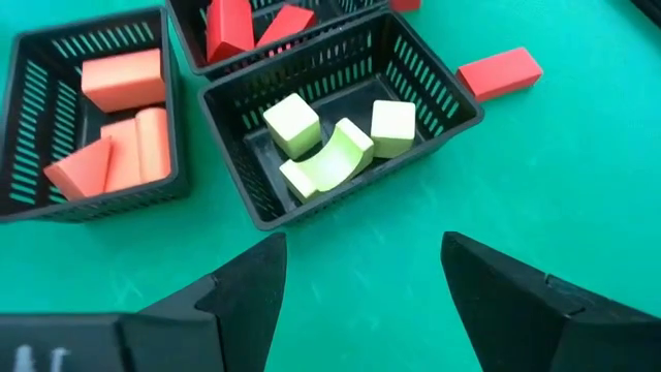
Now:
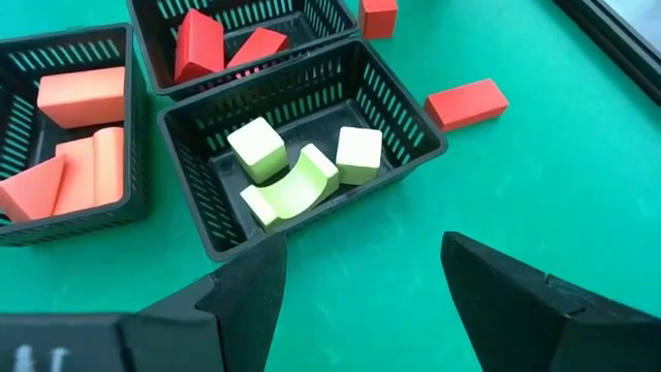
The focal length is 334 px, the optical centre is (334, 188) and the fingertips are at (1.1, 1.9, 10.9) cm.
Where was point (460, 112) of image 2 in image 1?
[493, 83]
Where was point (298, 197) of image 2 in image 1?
[335, 171]
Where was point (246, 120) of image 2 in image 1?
[279, 97]
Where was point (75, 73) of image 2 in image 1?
[114, 58]
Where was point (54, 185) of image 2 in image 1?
[103, 165]
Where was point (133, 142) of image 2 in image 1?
[175, 121]
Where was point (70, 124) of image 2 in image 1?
[112, 107]
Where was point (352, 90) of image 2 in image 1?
[382, 64]
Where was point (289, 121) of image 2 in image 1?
[321, 97]
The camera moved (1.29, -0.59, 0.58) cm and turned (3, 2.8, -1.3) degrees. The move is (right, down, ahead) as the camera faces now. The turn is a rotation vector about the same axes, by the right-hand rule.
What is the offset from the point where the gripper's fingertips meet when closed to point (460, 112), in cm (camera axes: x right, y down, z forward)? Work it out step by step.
Match in image 1: (493, 83)
Lens distortion: small
Corrected for the turn = (493, 83) rotated by (-3, -2.8, 1.3) degrees = (473, 107)
Parallax in x = 473 − 460 = 13 px
Pixels from centre = 473 − 334 = 139 px
Depth = (focal length × move right − pixels from centre × move ahead) / parallax = (334 × 1.29 − 139 × 0.58) / 13 = (430.86 − 80.62) / 13 = 350.24 / 13 = 26.9 cm
Right of the camera ≈ 10.3 cm
Down from the camera ≈ -6.2 cm
From the fingertips = (right, down, depth) − fingertips = (10.3, -6.2, 26.9) − (1.1, 1.9, 10.9) = (9.2, -8.1, 16.0) cm
Between the fingers? no
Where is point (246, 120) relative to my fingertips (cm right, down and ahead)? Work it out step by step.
Match in image 1: (279, 97)
Lens distortion: small
Corrected for the turn = (279, 97) rotated by (-3, -2.8, 1.3) degrees = (265, 113)
Parallax in x = 265 − 246 = 19 px
Pixels from centre = 265 − 334 = -69 px
Depth = (focal length × move right − pixels from centre × move ahead) / parallax = (334 × 1.29 − (-69) × 0.58) / 19 = (430.86 − (-40.02)) / 19 = 470.88 / 19 = 24.8 cm
Right of the camera = (x − centre x) × depth / focal length = (246 − 334) × 24.8 / 334 = -6.5 cm
Down from the camera = (y − centre y) × depth / focal length = (120 − 188) × 24.8 / 334 = -5.0 cm
From the fingertips = (right, down, depth) − fingertips = (-6.5, -5.0, 24.8) − (1.1, 1.9, 10.9) = (-7.6, -6.9, 13.9) cm
Between the fingers? no
